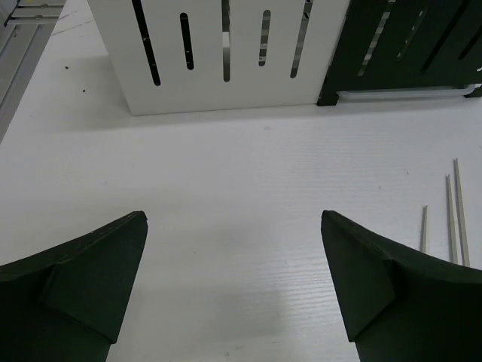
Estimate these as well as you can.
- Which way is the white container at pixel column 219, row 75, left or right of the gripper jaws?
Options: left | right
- left
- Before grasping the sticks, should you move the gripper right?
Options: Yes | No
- Yes
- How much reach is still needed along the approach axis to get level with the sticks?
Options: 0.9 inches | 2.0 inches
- 2.0 inches
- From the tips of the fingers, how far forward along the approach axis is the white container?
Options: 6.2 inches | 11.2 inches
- 6.2 inches
